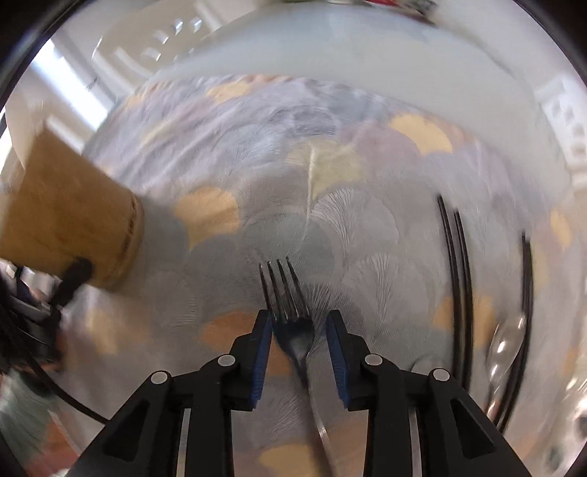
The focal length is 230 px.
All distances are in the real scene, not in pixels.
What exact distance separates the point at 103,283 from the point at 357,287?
0.637 feet

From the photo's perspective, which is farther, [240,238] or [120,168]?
[120,168]

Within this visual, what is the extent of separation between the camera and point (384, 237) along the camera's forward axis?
13.2cm

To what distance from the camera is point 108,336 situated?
0.138 m

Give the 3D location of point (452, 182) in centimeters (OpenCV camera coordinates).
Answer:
(11.9, -5.9, 13.3)

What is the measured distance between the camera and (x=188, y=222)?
0.491ft

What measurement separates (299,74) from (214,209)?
0.584ft

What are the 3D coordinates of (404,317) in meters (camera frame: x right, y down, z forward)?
(0.065, 0.033, 0.120)

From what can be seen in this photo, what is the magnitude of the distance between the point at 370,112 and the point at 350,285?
0.146 meters

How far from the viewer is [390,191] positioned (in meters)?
0.138

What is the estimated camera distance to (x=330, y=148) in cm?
15.0

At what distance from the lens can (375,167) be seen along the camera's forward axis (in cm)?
14.3

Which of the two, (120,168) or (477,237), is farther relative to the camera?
(120,168)

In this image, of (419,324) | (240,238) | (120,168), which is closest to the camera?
(419,324)

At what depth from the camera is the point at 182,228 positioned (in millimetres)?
149

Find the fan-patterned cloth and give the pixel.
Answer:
[330, 191]

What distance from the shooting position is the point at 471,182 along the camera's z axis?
0.131 m

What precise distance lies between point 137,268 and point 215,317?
8.2cm

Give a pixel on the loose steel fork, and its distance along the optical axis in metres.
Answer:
(289, 315), 0.128 metres
